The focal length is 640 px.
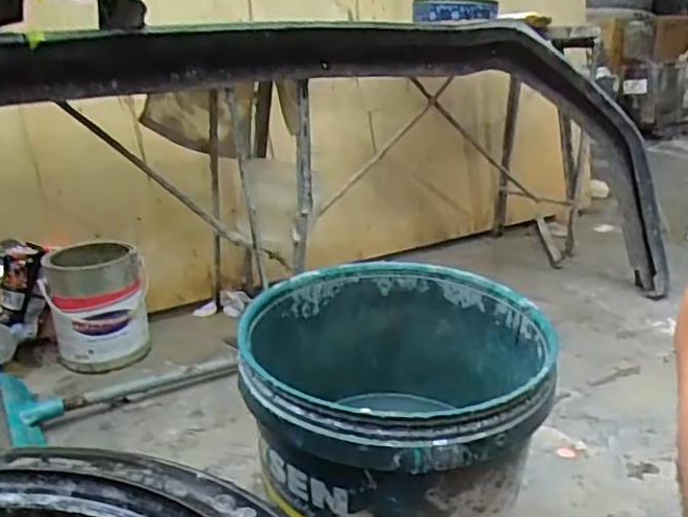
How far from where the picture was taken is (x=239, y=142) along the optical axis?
45.10 inches

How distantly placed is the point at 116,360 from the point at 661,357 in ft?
3.388

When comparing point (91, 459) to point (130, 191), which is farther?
point (130, 191)

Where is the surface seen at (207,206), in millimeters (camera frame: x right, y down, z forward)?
(-291, -110, 1359)

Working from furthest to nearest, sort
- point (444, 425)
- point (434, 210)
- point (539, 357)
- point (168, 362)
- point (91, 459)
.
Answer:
point (434, 210), point (168, 362), point (539, 357), point (91, 459), point (444, 425)

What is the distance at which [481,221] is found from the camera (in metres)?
1.930

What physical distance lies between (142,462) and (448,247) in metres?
1.329

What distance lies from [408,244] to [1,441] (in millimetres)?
1133

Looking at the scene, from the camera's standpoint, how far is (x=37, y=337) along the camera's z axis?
4.068 ft

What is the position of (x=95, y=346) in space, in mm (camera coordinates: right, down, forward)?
(-455, 161, 1164)

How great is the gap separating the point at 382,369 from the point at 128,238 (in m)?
0.734

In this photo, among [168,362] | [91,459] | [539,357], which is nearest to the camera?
[91,459]

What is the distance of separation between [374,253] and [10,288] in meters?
0.903

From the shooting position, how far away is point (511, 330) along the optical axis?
69.5cm

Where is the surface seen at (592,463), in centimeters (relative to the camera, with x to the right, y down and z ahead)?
(36.6, 30.1, 93.6)

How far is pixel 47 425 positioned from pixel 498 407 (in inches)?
31.48

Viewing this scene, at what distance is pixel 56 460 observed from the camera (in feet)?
1.810

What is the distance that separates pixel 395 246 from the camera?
1.772m

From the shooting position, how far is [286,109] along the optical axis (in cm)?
116.1

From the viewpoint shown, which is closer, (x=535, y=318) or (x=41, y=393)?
(x=535, y=318)

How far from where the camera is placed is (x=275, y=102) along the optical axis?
1.239m

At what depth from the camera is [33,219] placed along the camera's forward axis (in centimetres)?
123.7

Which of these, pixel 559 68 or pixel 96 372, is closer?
pixel 96 372
